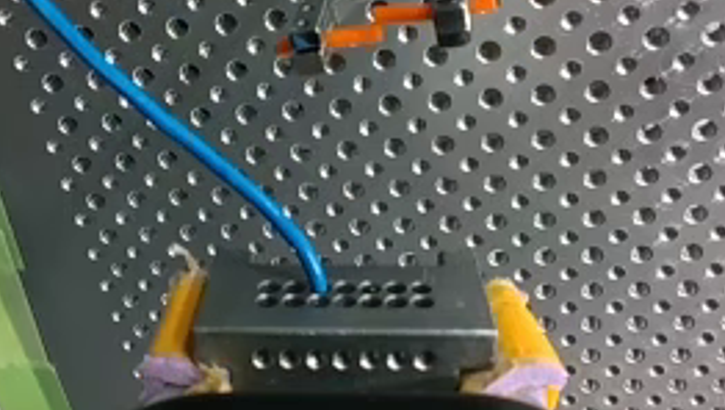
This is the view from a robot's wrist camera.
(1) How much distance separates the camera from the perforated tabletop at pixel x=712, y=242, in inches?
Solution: 14.1 in
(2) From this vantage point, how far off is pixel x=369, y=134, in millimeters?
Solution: 344 mm
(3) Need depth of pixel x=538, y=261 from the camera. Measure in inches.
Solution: 14.7 in
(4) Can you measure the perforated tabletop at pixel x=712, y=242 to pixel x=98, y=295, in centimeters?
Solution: 28.6 cm
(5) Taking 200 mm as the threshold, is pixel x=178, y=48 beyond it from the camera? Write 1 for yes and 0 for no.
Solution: 1
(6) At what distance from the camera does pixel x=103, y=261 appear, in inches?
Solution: 15.7 in
